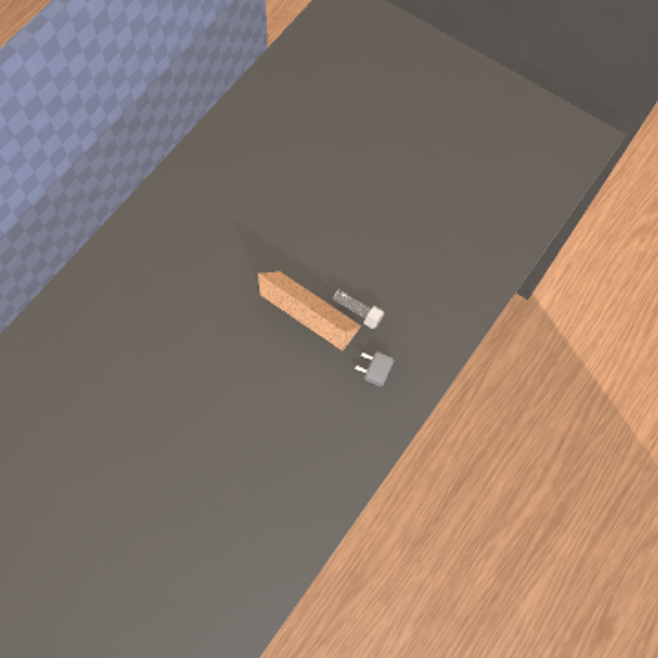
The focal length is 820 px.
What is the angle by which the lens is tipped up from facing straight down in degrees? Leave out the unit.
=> 22
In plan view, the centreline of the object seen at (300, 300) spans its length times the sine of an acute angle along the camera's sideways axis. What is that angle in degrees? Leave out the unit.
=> 59
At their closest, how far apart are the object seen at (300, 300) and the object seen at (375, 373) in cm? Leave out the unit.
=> 2
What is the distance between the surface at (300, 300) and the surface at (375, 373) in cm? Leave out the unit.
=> 13
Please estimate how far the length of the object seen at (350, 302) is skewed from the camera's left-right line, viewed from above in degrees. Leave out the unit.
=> 33
